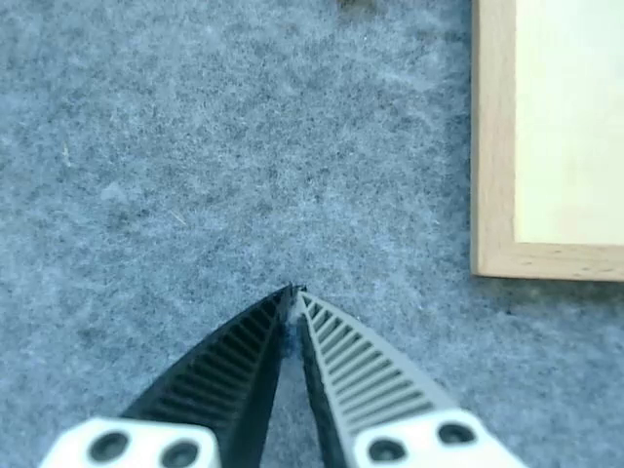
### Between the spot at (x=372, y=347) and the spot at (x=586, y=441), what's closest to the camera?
the spot at (x=372, y=347)

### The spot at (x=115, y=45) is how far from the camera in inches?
5.5 in

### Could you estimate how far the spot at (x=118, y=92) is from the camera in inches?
5.4 in

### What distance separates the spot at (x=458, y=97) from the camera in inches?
5.1 in

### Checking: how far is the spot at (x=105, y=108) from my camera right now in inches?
5.4 in

